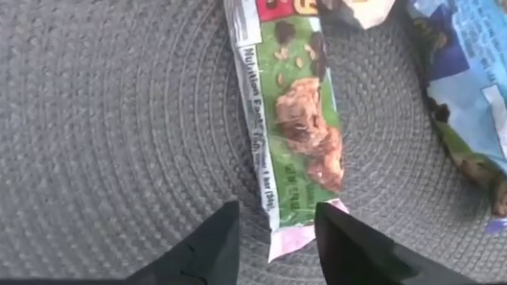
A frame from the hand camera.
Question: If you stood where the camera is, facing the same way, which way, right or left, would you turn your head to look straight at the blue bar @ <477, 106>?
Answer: Right.

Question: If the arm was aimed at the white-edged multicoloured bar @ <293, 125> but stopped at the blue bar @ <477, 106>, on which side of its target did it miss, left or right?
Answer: Right.

